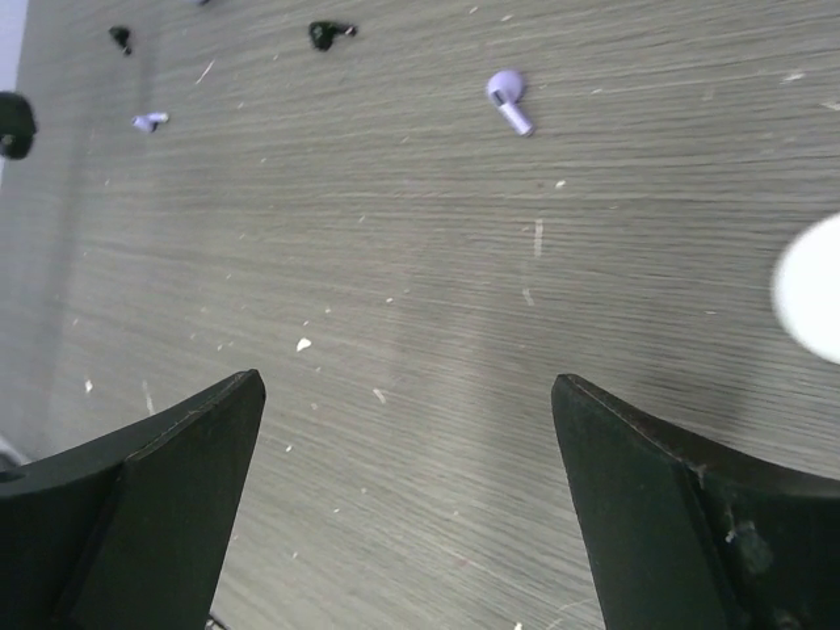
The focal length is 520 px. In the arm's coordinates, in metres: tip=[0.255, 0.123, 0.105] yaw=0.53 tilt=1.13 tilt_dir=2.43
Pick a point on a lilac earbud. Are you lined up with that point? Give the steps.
Lilac earbud: at (505, 88)
Spot straight below the gripper: (529, 389)
Gap right in the image ≈ 0.002 m
Gap up in the image ≈ 0.133 m
Image right, in the arm's axes = (cos(yaw), sin(yaw)) = (cos(0.53), sin(0.53)) = (0.863, 0.506)
Image up, in the arm's axes = (-sin(yaw), cos(yaw)) = (-0.506, 0.863)
Move = gap right × image right + gap up × image up = 0.002 × (0.863, 0.506) + 0.133 × (-0.506, 0.863) = (-0.066, 0.116) m
Goal = tip + move = (0.255, 0.123) + (-0.066, 0.116) = (0.189, 0.239) m
Distance to move = √((-0.066)² + 0.116²) = 0.133 m
Lined up (within 0.02 m)? 0.133 ≥ 0.02, so no
